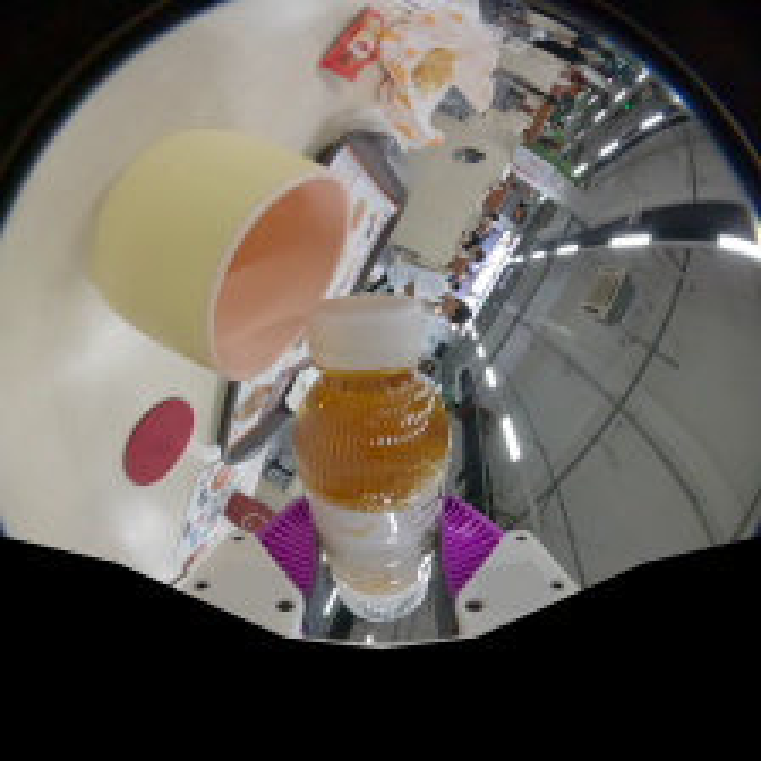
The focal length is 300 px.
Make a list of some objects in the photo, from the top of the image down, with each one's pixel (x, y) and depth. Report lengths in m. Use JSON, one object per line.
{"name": "black tray", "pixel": [382, 154], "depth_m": 0.225}
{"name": "pale yellow cup", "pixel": [219, 246], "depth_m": 0.059}
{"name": "red round coaster", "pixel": [157, 443], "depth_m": 0.188}

